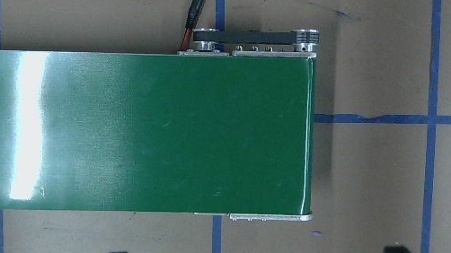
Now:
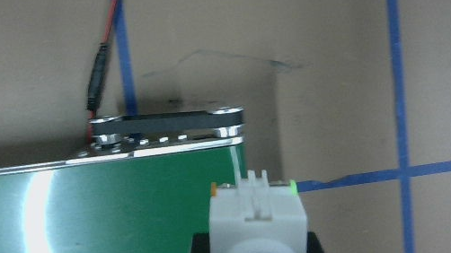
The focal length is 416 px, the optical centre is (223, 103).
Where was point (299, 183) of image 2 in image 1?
[346, 115]
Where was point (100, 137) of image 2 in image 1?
[200, 43]
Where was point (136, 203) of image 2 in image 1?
[225, 94]
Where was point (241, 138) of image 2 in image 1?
[315, 54]
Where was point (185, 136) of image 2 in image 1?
[271, 48]
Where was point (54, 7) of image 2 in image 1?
out of view
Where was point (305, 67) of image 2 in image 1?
[362, 20]
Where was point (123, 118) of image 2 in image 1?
[220, 31]
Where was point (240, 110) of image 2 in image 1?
[317, 33]
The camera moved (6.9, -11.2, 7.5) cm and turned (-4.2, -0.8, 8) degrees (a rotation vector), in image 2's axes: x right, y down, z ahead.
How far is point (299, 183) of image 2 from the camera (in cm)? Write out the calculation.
Same point in image 1: (346, 115)
Lens distortion: small
Corrected for the turn = (346, 115) rotated by (4.2, 0.8, -8) degrees = (351, 67)
Disparity in y = 67 - 183 = -116 px
Pixels from centre = 67 - 103 = -36 px
Depth = (focal length · move down - pixels from centre · move ahead) / disparity = (416 · (-11.2) - (-36) · 7.5) / (-116) = (-4659.2 - (-270)) / (-116) = -4389.2 / (-116) = 37.8 cm
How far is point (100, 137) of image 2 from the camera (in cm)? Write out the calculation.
Same point in image 1: (200, 43)
Lens distortion: small
Corrected for the turn = (200, 43) rotated by (4.2, 0.8, -8) degrees = (195, 15)
Disparity in y = 15 - 137 = -122 px
Pixels from centre = 15 - 103 = -88 px
Depth = (focal length · move down - pixels from centre · move ahead) / disparity = (416 · (-11.2) - (-88) · 7.5) / (-122) = (-4659.2 - (-660)) / (-122) = -3999.2 / (-122) = 32.8 cm
